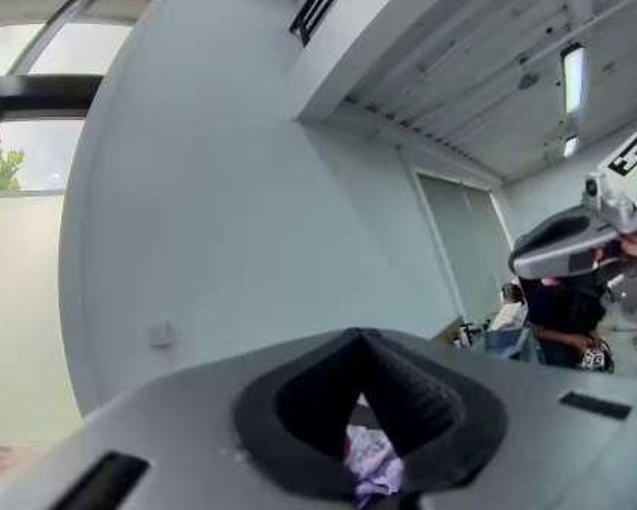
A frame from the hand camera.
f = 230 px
[request] Looking at this photo, what's the depth of pixel x=260, y=186? No need to be exact.
[reply] 1.1 m or so.
[request] How far is pixel x=475, y=171 from me, looking through this camera? No need to be exact.
[reply] Looks like 2.9 m.
[request] What's the range from the camera to pixel x=258, y=299? No need to be exact.
[reply] I'd estimate 1.0 m.
[request] If I drew a straight line from pixel x=498, y=227 to pixel x=444, y=134, how long would it be? No need to be exact.
[reply] approx 2.6 m
[request] the depth at pixel x=367, y=158? No need to be exact.
[reply] It's roughly 1.6 m from the lens.
[request] Give me the range from the camera to pixel x=444, y=134. No need to be exact.
[reply] The depth is 2.1 m.
[request] Pixel x=498, y=227 farther than pixel x=327, y=215 by? No need to be exact.
[reply] Roughly 2.2 m.
[request] I'm wondering how far pixel x=327, y=215 is from pixel x=260, y=186. No need to be exact.
[reply] ~0.4 m
